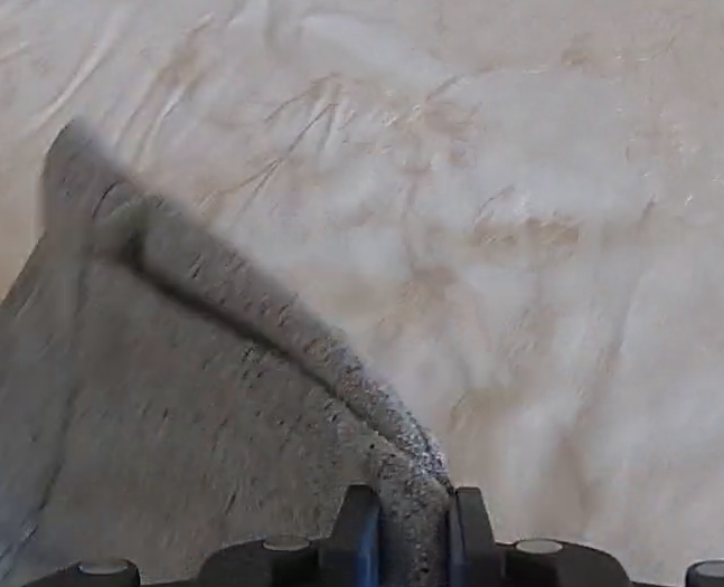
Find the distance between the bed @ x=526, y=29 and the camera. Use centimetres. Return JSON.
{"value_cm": 50.0}
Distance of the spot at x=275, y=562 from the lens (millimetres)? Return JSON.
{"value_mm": 100}
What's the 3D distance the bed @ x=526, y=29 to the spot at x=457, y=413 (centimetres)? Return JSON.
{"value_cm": 26.7}
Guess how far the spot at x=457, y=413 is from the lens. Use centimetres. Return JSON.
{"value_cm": 36.3}
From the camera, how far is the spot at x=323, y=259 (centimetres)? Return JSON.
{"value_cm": 38.9}
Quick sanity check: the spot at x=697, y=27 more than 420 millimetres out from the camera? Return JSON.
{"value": true}
